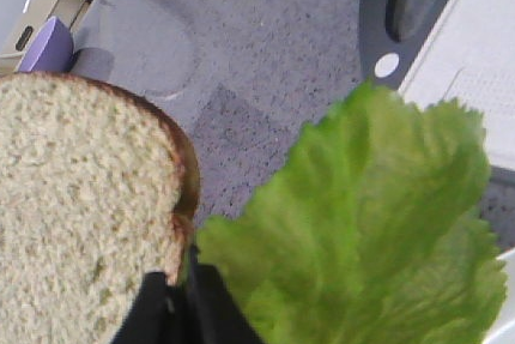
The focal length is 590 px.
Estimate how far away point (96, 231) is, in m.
0.197
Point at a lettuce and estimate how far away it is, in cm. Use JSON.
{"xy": [357, 261], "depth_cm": 13.9}
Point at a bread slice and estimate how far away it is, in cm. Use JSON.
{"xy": [64, 195], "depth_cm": 20.3}
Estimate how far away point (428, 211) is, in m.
0.144
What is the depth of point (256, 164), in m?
0.406
